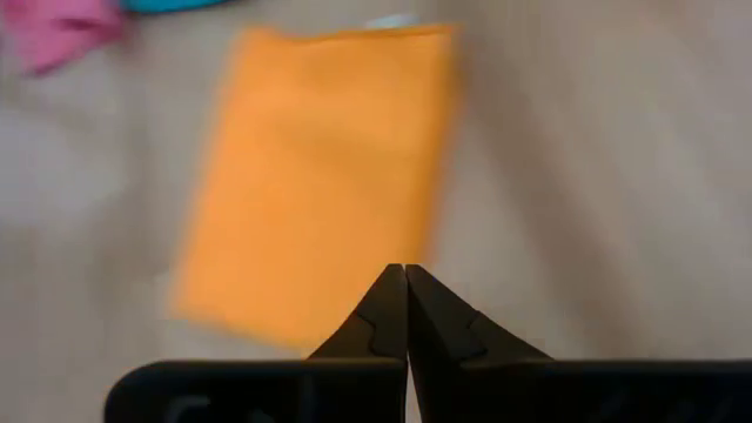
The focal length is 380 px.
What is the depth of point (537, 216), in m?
0.195
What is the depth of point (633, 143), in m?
0.187
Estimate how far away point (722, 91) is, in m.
0.180
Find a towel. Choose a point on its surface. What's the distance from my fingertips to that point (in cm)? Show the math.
Where the fingertips would meet: pixel (411, 278), depth ~ 10.9 cm
Towel: pixel (329, 165), depth ~ 22.9 cm
Forward = object depth - fingertip depth = 22.9 - 10.9 = 12.0 cm
Right of the fingertips ~ -3.7 cm
Down from the fingertips ~ -4.8 cm
Straight-line distance = sqrt(forward**2 + right**2 + down**2) = sqrt(12.0**2 + (-3.7)**2 + (-4.8)**2) = 13.4 cm
